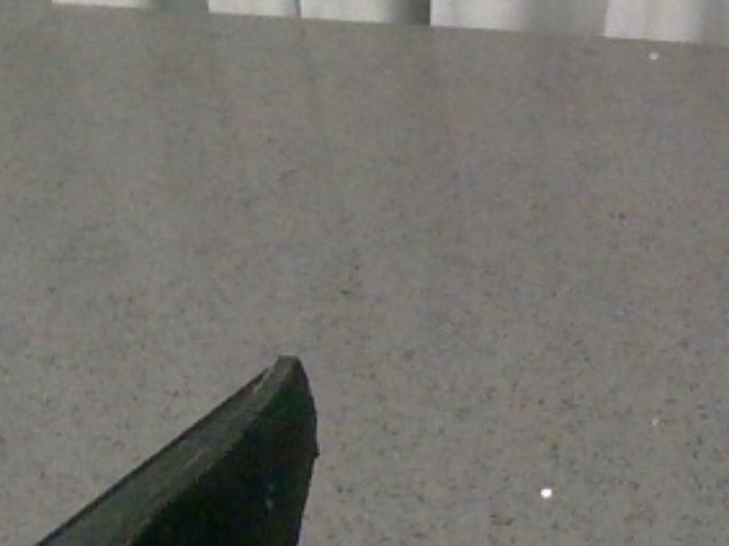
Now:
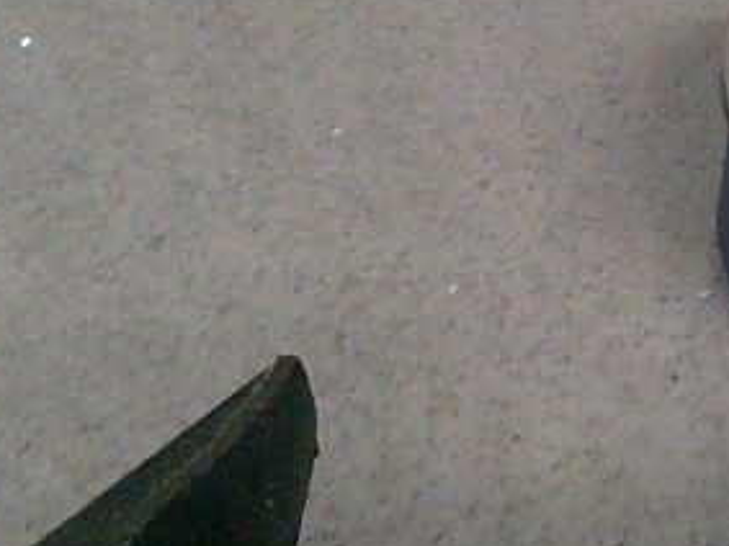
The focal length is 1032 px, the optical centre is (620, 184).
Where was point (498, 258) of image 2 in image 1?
[695, 403]
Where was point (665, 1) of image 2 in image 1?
out of view
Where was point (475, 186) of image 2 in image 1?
[677, 344]
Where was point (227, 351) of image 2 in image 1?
[461, 446]
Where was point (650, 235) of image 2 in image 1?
out of view
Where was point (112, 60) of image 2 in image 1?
[380, 216]
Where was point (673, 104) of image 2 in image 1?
out of view
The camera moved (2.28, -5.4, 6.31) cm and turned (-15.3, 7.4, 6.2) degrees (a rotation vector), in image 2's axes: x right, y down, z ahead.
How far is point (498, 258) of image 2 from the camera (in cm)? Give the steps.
Match in image 1: (695, 403)
Lens distortion: small
With the camera's turn undone = (695, 403) rotated by (15.3, -7.4, -6.2) degrees = (569, 122)
Parallax in y = 122 − 258 = -136 px
Pixels from centre = 122 − 184 = -62 px
Depth = (focal length × move down − pixels from centre × move ahead) / parallax = (1032 × (-5.4) − (-62) × 6.31) / (-136) = (-5572.8 − (-391.22)) / (-136) = -5181.58 / (-136) = 38.1 cm
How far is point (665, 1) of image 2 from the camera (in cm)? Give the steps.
Match in image 1: out of view, so can't triangulate
Estimated depth ≈ 49.1 cm
